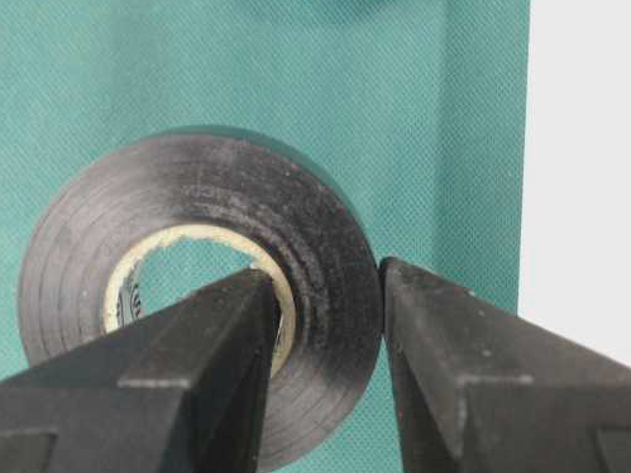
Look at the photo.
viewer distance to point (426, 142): 24.7 cm
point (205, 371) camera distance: 9.8 cm
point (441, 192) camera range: 24.6 cm
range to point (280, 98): 24.4 cm
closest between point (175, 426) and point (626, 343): point (175, 426)
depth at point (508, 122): 25.1 cm
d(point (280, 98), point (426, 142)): 4.6 cm
